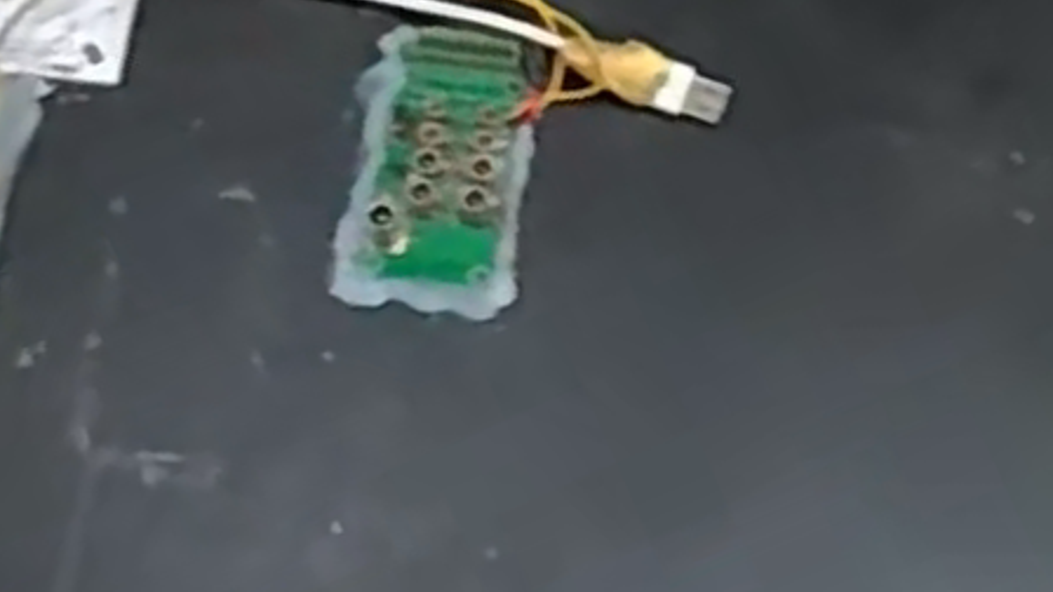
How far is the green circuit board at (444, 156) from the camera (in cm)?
48.7
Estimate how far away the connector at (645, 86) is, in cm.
49.3
